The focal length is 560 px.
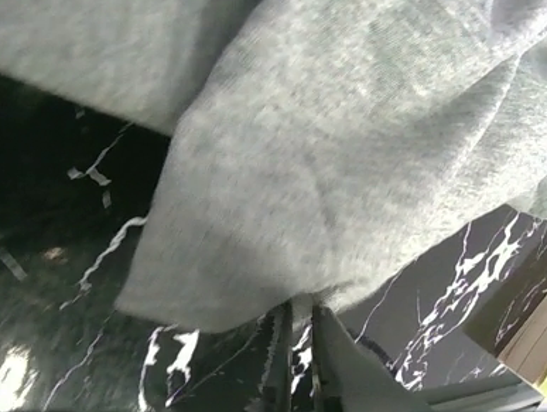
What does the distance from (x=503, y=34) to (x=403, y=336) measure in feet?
0.585

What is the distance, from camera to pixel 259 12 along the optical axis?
4.34 inches

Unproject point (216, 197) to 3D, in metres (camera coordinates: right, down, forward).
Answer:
(-0.012, -0.002, 0.119)

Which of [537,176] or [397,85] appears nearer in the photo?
[397,85]

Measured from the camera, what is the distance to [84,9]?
9.9 cm

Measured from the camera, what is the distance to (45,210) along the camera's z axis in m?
0.126

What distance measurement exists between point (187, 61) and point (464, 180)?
0.340 feet

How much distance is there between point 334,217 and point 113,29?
0.060 meters

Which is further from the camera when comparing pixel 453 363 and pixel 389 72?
pixel 453 363

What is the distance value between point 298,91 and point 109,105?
3.9 cm

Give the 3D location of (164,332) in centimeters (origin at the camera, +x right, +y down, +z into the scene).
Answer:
(-3.3, 3.8, 16.8)

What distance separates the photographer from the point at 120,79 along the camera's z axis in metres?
0.106

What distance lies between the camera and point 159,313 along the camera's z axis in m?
0.132

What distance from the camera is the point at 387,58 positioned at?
0.127 metres

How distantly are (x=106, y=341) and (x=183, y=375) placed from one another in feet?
0.122

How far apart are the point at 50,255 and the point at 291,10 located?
3.07 inches

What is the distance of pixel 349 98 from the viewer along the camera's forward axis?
0.131 metres

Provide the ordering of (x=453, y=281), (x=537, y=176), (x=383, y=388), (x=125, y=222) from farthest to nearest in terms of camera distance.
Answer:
1. (x=453, y=281)
2. (x=537, y=176)
3. (x=125, y=222)
4. (x=383, y=388)

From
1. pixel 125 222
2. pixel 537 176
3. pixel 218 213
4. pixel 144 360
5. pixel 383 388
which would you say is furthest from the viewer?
pixel 537 176

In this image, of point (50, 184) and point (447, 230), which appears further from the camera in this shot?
point (447, 230)

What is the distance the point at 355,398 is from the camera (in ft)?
0.272

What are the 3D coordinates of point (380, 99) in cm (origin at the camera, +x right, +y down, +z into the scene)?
(2.6, -2.5, 13.4)

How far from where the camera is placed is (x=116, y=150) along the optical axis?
0.130 m
